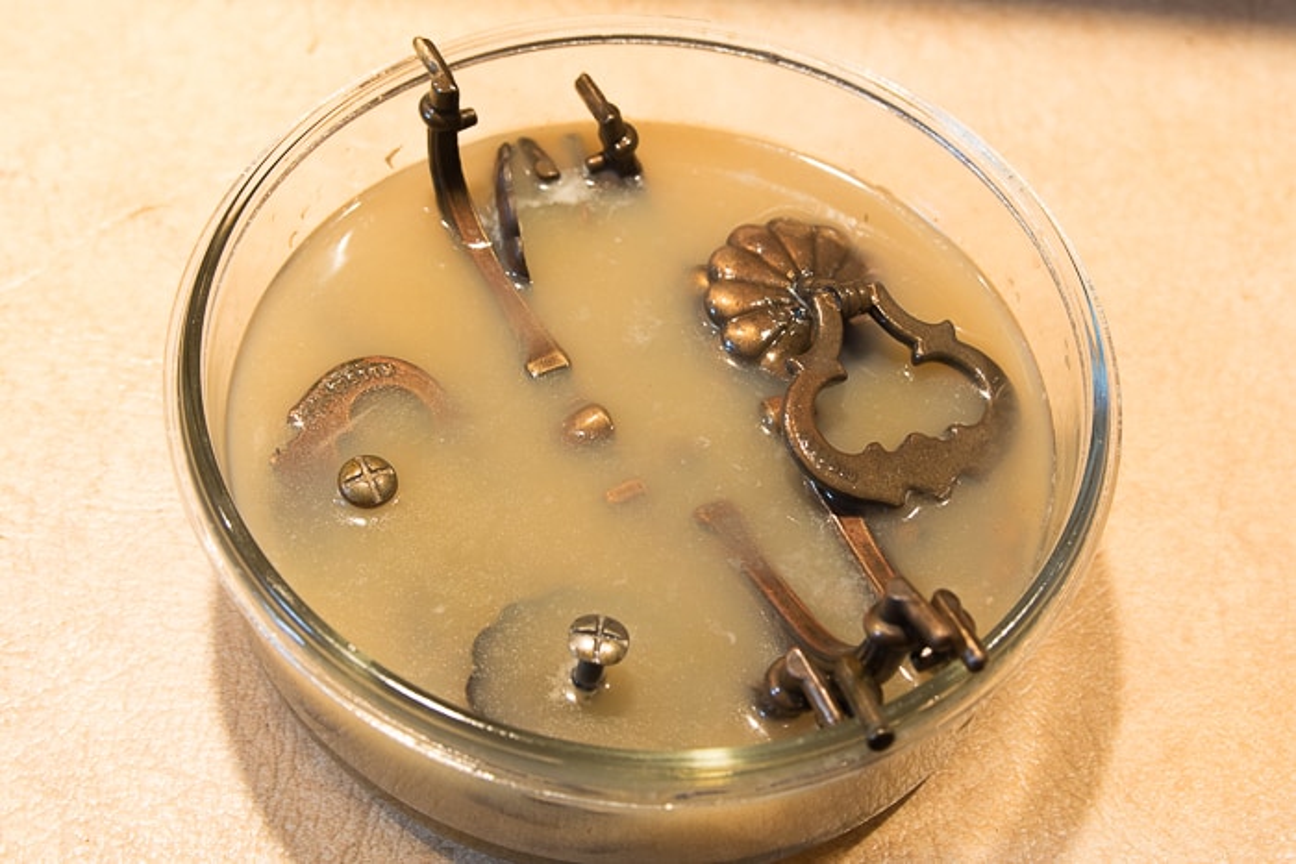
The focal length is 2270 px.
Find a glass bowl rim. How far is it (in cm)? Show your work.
Pixel: (537, 748)
Edge pixels: (174, 430), (1115, 430)
Span in the image = 1115 − 174 = 941 px
True span ≈ 14.1 cm
Distance = focal length × true span / span in the image = 2270 × 14.1 / 941 = 34.0 cm
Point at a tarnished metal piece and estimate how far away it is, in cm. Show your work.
Pixel: (467, 215)
Edge pixels: (415, 41), (537, 374)
Span in the image = √((537 − 415)² + (374 − 41)²) = 355 px
True span ≈ 5.9 cm
Distance = focal length × true span / span in the image = 2270 × 5.9 / 355 = 37.7 cm
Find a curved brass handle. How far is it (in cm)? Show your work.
Pixel: (917, 446)
Edge pixels: (804, 285), (958, 476)
Span in the image = √((958 − 804)² + (476 − 285)²) = 245 px
True span ≈ 3.9 cm
Distance = focal length × true span / span in the image = 2270 × 3.9 / 245 = 36.1 cm
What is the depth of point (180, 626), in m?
0.380
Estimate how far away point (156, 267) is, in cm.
42.2
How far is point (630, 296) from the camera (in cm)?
38.3
